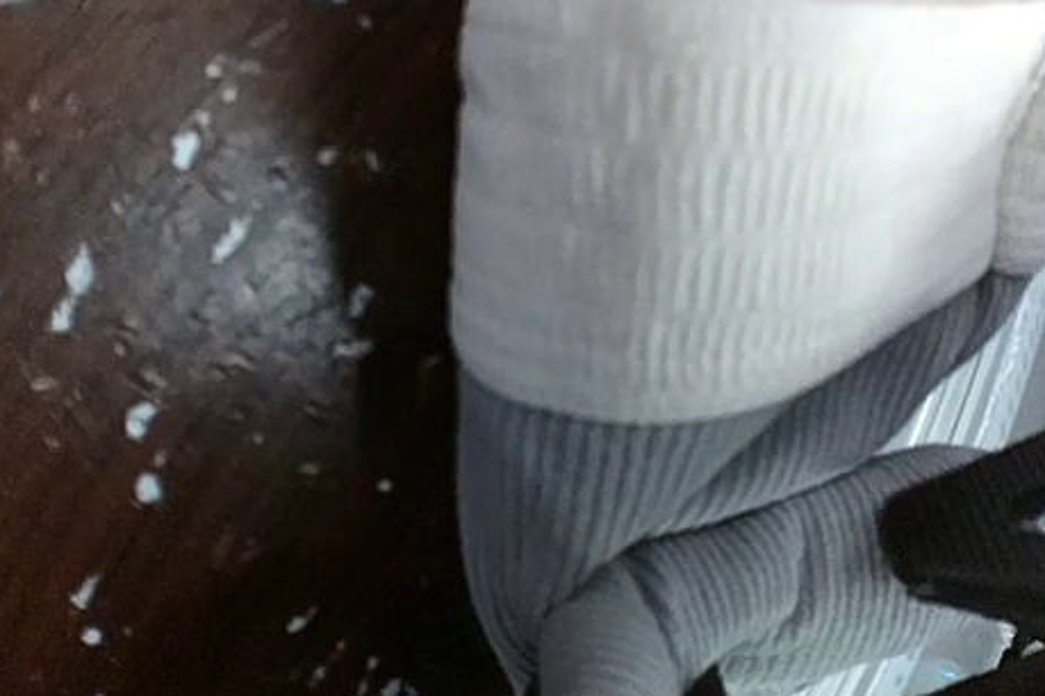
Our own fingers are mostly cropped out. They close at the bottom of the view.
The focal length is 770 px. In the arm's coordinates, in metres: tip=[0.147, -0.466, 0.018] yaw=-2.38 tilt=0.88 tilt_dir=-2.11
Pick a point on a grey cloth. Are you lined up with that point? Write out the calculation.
Grey cloth: at (640, 556)
Where the gripper would land if lowered straight down: (567, 633)
Gap right in the picture ≈ -0.006 m, after correcting for the viewing angle (in raw pixels, the point is right of the landing spot)
Gap up in the picture ≈ 0.025 m
Picture right, in the arm's axes = (cos(yaw), sin(yaw)) = (cos(-2.38), sin(-2.38)) = (-0.724, -0.690)
Picture up, in the arm's axes = (-sin(yaw), cos(yaw)) = (0.690, -0.724)
Move = gap right · picture right + gap up · picture up = -0.006 · (-0.724, -0.690) + 0.025 · (0.690, -0.724) = (0.022, -0.014) m
New position = tip + move = (0.147, -0.466) + (0.022, -0.014) = (0.169, -0.480) m
Distance to move = √(0.022² + (-0.014)²) = 0.026 m
Lined up (within 0.02 m)? 0.026 ≥ 0.02, so no
